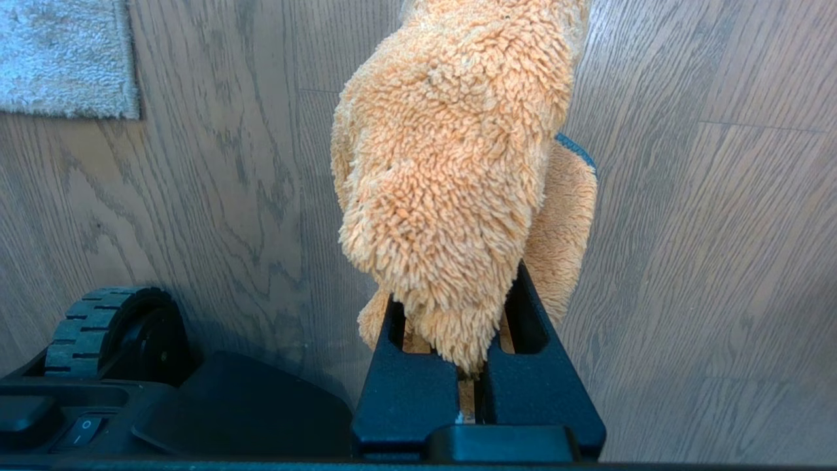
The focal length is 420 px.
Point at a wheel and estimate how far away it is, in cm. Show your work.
Location: (94, 331)
Endpoints: (80, 299), (118, 349)
Apparent span = sqrt((118 - 80)^2 + (349 - 299)^2) = 63 px
Actual span ≈ 6.3 cm
Distance from the camera = focal length * actual span / apparent span = 420 * 6.3 / 63 = 42.0 cm
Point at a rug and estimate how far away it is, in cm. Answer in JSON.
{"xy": [68, 79], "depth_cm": 37.3}
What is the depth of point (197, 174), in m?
0.437
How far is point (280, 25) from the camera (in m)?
0.376
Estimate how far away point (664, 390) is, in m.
0.561
